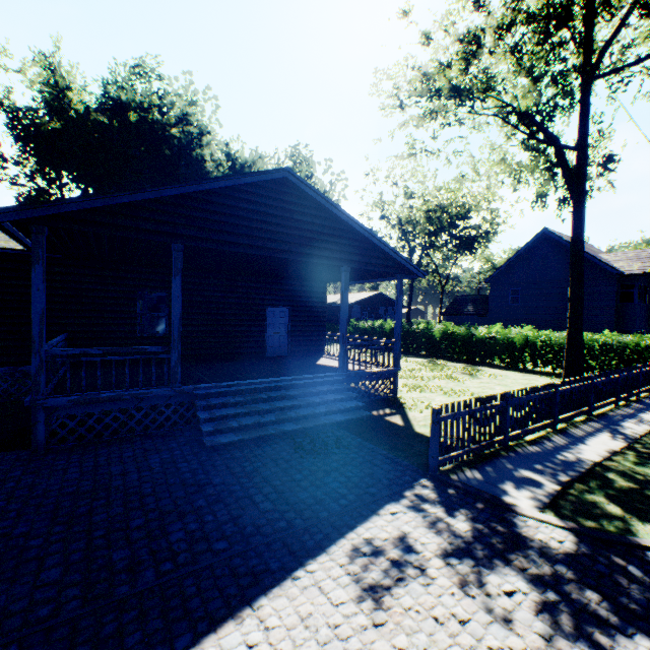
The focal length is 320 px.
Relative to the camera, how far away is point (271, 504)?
4973 mm

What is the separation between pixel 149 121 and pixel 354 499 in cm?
4192

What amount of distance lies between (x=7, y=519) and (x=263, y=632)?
4066 mm

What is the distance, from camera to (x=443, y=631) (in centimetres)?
297

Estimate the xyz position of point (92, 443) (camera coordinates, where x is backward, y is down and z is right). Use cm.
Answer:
(-696, 253, -497)

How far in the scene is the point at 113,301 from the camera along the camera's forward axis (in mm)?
11180

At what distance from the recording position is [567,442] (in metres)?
7.66

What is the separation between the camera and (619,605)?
10.9ft

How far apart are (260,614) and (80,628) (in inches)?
63.5

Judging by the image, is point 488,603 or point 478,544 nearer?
point 488,603

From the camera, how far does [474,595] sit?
3.37m

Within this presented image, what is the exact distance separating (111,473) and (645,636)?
728 centimetres

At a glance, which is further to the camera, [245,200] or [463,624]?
[245,200]

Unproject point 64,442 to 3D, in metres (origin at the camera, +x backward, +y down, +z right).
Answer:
(-6.91, 2.49, -5.54)

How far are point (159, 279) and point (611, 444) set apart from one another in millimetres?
14211

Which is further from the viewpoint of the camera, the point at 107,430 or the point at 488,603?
the point at 107,430

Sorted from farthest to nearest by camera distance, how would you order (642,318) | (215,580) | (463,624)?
1. (642,318)
2. (215,580)
3. (463,624)

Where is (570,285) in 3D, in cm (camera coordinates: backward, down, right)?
(-1548, -186, 1169)

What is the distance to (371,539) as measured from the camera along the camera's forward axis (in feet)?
13.8

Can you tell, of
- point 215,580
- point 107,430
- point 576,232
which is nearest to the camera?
point 215,580

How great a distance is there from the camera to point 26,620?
9.92 feet

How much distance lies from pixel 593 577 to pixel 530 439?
450cm

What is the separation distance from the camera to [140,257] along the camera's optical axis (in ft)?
32.1
